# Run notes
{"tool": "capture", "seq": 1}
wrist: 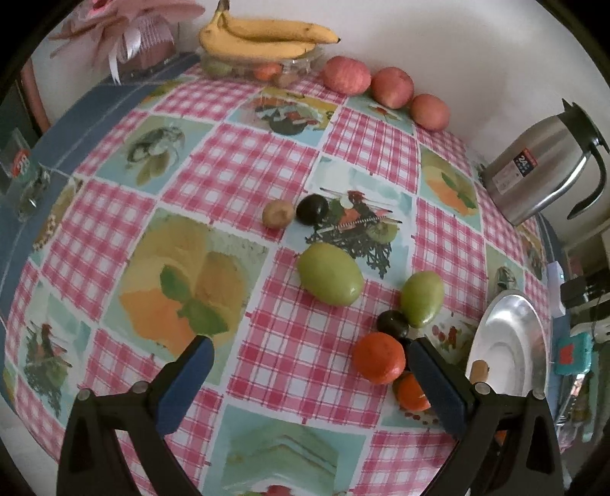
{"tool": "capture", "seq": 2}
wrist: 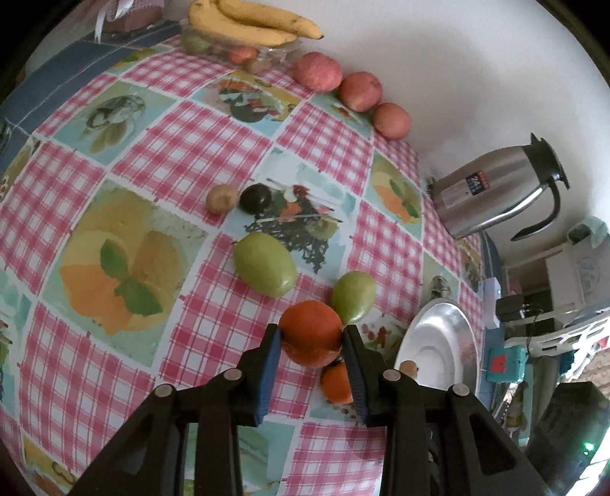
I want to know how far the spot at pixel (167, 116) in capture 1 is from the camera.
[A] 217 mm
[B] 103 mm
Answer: [A] 217 mm
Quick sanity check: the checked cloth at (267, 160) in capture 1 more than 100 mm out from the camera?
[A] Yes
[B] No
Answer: [A] Yes
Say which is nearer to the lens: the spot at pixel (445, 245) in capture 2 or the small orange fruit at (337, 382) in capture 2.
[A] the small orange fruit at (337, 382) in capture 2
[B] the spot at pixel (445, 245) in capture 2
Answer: [A] the small orange fruit at (337, 382) in capture 2
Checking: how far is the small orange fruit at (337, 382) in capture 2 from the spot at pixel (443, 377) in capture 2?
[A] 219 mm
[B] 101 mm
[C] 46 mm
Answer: [A] 219 mm
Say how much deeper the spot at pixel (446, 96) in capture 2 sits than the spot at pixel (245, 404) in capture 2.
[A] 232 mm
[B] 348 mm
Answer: [A] 232 mm
